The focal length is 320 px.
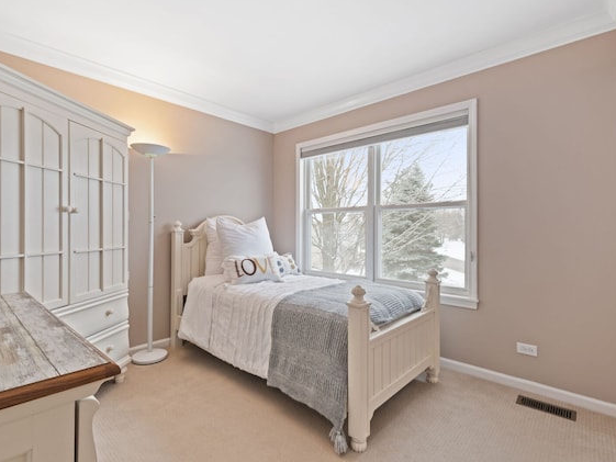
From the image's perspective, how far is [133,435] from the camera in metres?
1.75

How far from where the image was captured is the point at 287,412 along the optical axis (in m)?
2.03

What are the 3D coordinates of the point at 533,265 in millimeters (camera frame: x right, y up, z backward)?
(1573, -239, -2334)

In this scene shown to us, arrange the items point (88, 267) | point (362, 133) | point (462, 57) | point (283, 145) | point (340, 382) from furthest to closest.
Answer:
point (283, 145), point (362, 133), point (462, 57), point (88, 267), point (340, 382)

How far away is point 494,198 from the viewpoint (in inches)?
98.0

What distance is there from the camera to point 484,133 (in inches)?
100.0

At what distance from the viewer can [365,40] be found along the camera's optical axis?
2319 mm

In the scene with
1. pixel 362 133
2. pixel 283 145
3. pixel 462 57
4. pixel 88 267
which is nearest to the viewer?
pixel 88 267

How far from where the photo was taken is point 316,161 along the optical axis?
12.4 feet

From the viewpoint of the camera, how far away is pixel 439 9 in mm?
2022

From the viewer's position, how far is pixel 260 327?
87.4 inches

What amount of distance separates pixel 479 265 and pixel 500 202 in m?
0.50

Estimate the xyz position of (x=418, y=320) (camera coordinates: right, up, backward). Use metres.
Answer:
(0.76, -0.62, -2.25)

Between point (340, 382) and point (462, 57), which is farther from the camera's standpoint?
point (462, 57)

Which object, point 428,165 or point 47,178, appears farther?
point 428,165

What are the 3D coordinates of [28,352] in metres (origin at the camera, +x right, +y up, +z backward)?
(-0.65, -0.28, -0.72)

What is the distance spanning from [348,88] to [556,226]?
203cm

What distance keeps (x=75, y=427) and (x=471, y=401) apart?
2.33 metres

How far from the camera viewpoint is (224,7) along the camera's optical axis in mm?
1948

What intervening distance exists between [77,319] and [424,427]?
220 centimetres

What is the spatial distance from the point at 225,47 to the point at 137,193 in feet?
4.80

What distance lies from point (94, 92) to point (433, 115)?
9.30 ft

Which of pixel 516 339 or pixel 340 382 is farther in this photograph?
pixel 516 339
